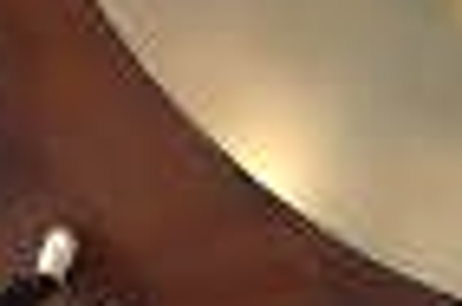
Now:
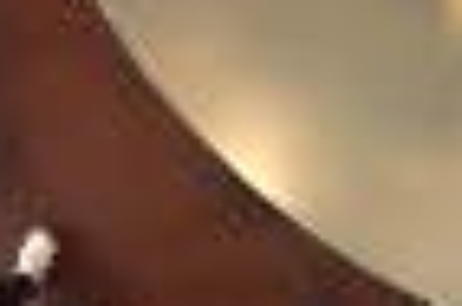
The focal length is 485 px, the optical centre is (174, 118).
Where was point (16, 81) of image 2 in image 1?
[32, 84]
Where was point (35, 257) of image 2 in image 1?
[56, 255]
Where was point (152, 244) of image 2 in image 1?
[171, 240]
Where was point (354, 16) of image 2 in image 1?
[344, 9]
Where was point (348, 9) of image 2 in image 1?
[337, 3]
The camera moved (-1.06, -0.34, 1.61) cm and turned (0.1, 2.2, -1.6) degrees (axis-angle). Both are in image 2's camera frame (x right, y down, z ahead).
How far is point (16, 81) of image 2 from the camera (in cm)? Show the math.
Match in image 1: (32, 84)
Lens distortion: small
Without the rotation = (32, 84) rotated by (-0.1, -2.2, 1.6) degrees = (13, 80)
Shift in x = 13 − 16 = -3 px, too small to triangulate
Depth ≈ 139.6 cm
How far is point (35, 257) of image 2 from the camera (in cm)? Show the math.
Match in image 1: (56, 255)
Lens distortion: too large to triangulate
Depth ≈ 144.2 cm
